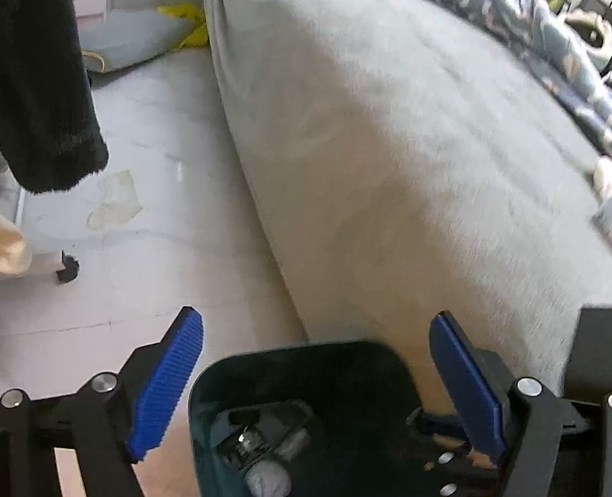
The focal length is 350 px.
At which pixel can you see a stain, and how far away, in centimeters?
(115, 202), 66.8 centimeters

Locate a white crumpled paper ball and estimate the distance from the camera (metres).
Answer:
[269,480], 0.453 metres

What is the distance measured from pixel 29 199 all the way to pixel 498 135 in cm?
88.2

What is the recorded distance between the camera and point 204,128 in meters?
0.856

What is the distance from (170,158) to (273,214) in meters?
0.366

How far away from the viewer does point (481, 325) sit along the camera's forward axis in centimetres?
25.2

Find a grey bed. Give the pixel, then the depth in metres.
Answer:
(431,162), 0.313 metres

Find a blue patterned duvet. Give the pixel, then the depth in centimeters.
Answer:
(534, 14), 62.3 centimeters

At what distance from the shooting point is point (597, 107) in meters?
0.505

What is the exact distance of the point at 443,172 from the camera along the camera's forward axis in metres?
0.305

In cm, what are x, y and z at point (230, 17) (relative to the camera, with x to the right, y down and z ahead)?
(-19.7, -58.1, 73.4)

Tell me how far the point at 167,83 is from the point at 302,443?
101.1 cm

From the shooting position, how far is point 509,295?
244mm

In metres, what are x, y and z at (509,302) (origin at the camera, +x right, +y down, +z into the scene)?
(0.160, 0.045, 0.242)

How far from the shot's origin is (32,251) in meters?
0.545

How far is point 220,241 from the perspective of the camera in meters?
0.692

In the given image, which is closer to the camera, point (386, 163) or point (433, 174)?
point (433, 174)

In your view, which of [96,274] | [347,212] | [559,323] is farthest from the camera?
[96,274]

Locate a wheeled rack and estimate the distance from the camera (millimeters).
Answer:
(48, 264), 491 millimeters

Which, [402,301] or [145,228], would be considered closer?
[402,301]

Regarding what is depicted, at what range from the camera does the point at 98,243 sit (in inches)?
23.95

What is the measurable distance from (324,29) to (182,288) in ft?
1.651
